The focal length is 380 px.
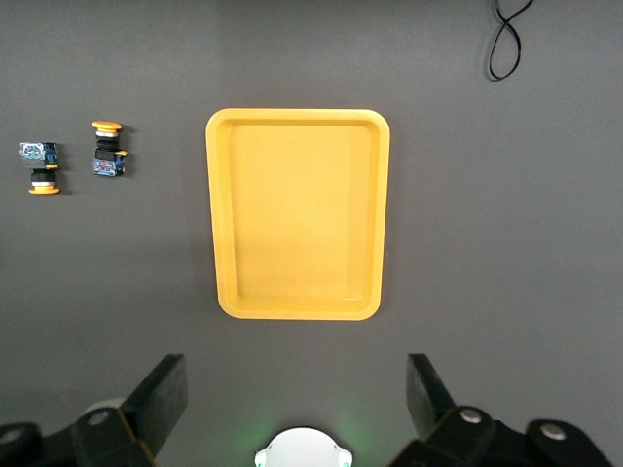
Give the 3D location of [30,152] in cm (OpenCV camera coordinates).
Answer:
(-42.8, -12.5, 56.3)

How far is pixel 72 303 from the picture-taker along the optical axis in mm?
662

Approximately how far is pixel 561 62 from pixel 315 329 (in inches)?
21.85

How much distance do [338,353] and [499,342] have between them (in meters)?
0.29

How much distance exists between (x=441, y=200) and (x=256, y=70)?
1.123 feet

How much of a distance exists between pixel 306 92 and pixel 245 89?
89 mm

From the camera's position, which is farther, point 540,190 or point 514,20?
point 540,190

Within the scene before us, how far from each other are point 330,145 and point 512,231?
323mm

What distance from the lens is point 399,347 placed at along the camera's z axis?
2.194 ft

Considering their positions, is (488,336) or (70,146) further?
(488,336)

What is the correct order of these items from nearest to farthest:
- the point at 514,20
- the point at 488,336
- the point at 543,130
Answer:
the point at 514,20 → the point at 543,130 → the point at 488,336

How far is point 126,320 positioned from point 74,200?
0.22 meters

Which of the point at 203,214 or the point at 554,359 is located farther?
the point at 554,359

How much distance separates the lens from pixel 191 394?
710 millimetres

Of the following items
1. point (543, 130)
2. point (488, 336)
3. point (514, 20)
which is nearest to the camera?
point (514, 20)

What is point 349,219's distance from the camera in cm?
60.4

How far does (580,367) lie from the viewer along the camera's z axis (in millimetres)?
670

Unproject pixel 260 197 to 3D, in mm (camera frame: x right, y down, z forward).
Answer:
(-85, -60, 596)

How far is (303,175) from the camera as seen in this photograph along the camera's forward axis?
1.919 feet

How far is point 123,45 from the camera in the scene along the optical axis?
1.774 ft

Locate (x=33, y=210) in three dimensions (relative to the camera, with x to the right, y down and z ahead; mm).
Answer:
(-464, -40, 617)

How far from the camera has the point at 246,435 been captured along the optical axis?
2.405 feet

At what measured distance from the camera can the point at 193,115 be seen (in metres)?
0.57
